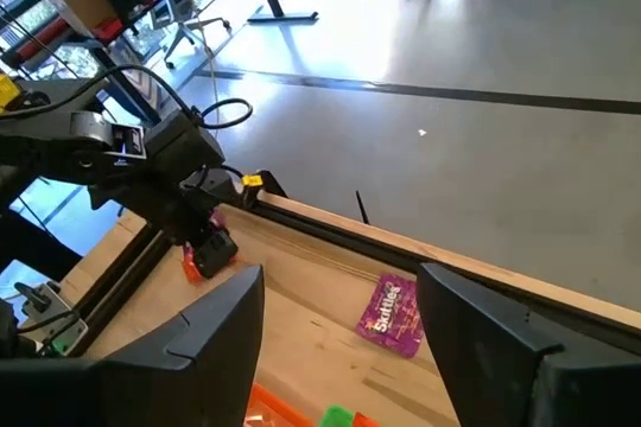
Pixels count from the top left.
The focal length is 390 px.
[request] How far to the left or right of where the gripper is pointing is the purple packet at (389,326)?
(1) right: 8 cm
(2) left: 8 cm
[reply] 1
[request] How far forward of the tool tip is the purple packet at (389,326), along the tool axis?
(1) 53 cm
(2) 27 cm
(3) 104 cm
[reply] 2
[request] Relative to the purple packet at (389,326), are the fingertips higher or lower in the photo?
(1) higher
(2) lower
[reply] 1
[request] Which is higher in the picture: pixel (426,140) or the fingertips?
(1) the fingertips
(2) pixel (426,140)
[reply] 2
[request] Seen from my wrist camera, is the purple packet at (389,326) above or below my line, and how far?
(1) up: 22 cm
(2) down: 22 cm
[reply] 2
